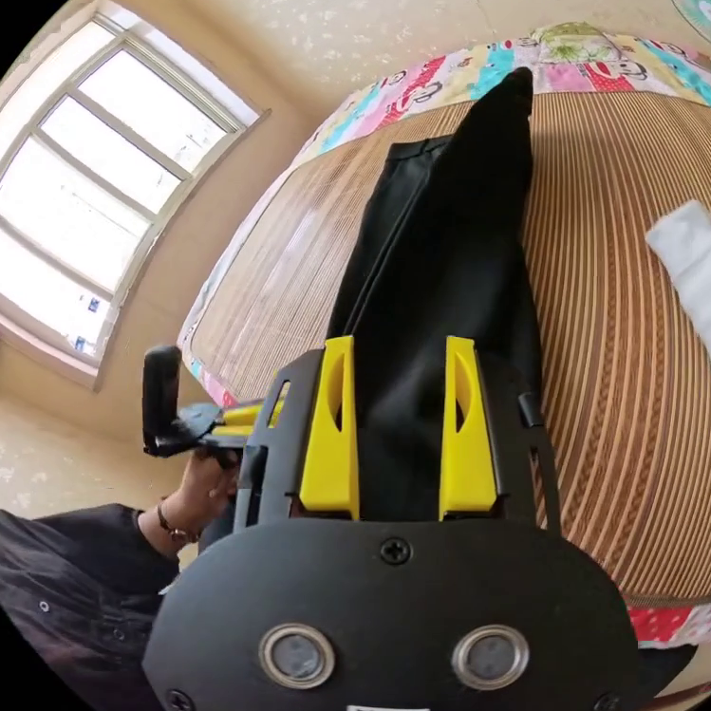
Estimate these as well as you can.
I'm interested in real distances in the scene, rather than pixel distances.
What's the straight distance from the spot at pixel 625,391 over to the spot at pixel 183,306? 164.2 cm.
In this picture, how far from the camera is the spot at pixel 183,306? 127.5 cm.
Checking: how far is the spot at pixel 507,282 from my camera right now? 20.3 cm.
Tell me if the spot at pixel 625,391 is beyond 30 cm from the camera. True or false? False.
